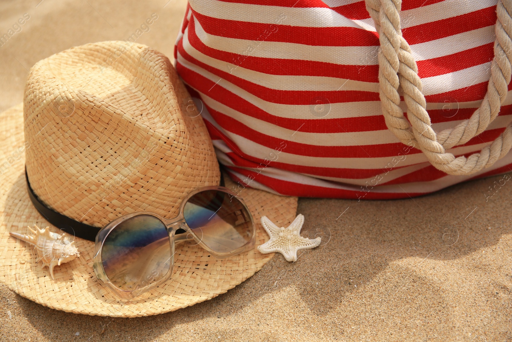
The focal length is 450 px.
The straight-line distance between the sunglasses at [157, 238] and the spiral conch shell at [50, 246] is 8 cm.
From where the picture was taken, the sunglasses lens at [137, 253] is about 38 cm away.
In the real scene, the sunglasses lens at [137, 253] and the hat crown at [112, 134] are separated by 10 cm, point to point.
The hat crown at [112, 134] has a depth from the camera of 38 cm.
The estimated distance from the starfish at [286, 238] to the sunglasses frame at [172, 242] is 10 cm.
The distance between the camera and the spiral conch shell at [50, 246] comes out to 36 cm.
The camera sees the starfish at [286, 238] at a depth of 41 cm.
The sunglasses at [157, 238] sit 38 cm from the camera.
